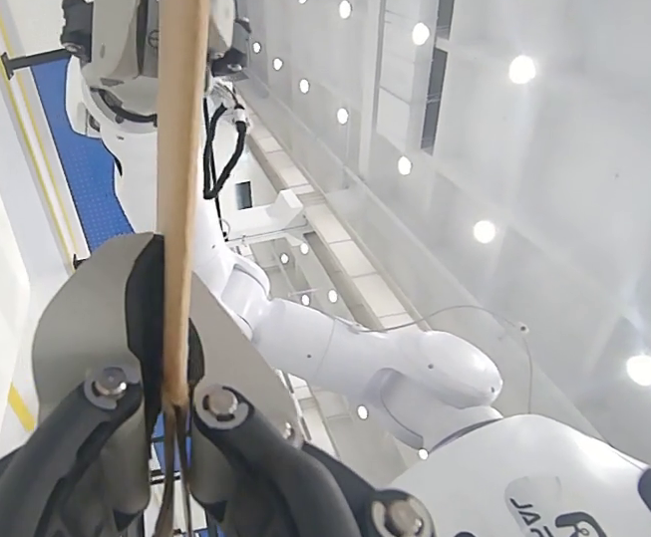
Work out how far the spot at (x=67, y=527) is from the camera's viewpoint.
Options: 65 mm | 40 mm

65 mm

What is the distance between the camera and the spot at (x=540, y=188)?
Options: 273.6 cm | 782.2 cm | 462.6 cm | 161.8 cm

462.6 cm

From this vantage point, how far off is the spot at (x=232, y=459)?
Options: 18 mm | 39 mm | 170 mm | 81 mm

81 mm

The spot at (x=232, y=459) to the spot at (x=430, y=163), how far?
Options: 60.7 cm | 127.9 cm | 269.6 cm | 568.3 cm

568.3 cm

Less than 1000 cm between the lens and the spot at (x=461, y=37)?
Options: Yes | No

Yes

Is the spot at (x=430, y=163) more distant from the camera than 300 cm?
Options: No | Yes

Yes

